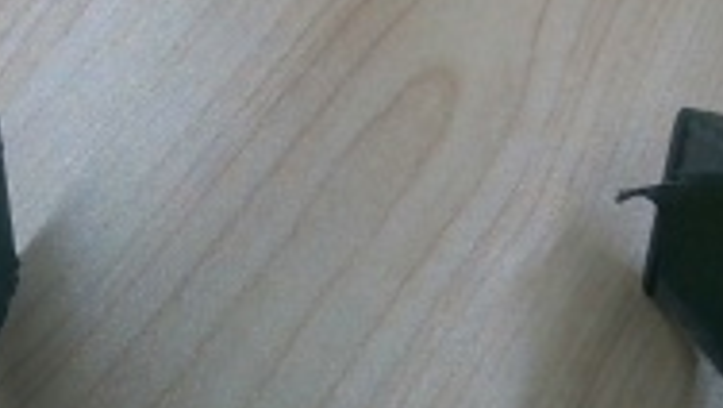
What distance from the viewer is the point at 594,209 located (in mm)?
110

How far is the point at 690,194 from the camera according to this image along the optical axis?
0.09 meters

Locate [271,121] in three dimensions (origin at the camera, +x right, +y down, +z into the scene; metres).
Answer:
(-0.012, -0.011, 0.110)

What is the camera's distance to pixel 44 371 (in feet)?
0.31

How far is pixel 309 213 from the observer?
0.10 metres

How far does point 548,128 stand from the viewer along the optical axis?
114mm

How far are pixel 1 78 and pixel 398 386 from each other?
2.59 inches

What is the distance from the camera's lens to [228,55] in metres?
0.11

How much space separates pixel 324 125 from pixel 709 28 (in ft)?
0.19

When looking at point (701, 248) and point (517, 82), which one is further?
point (517, 82)

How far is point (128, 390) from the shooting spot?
3.72 inches

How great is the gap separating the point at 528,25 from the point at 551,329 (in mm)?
43

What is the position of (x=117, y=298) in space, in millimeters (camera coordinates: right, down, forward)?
(-30, 11, 99)

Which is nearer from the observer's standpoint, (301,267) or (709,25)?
(301,267)

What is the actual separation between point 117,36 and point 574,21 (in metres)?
0.06

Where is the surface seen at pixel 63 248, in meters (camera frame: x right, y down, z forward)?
(-0.037, 0.005, 0.100)

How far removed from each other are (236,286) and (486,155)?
0.04 meters

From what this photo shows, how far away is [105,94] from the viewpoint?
0.358 feet

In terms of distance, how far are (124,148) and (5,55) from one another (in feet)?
0.07

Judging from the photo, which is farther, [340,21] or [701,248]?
[340,21]

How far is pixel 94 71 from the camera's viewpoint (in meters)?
0.11
